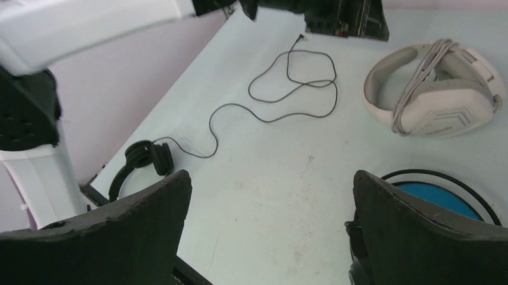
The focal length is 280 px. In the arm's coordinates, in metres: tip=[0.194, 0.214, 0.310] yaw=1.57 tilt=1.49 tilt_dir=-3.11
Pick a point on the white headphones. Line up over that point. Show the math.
White headphones: at (445, 107)
Going straight down, the gripper lands at: (351, 272)
Gap right in the image ≈ 0.170 m
Gap up in the image ≈ 0.184 m
Image right, in the arm's axes = (cos(yaw), sin(yaw)) = (cos(1.57), sin(1.57)) = (0.001, 1.000)
Image up, in the arm's axes = (-sin(yaw), cos(yaw)) = (-1.000, 0.001)
Move = gap right × image right + gap up × image up = 0.170 × (0.001, 1.000) + 0.184 × (-1.000, 0.001) = (-0.184, 0.170) m
New position = tip + move = (0.194, 0.214) + (-0.184, 0.170) = (0.010, 0.384) m
Length of the move = √((-0.184)² + 0.170²) = 0.251 m
Already lined up (within 0.02 m)? 0.251 ≥ 0.02, so no
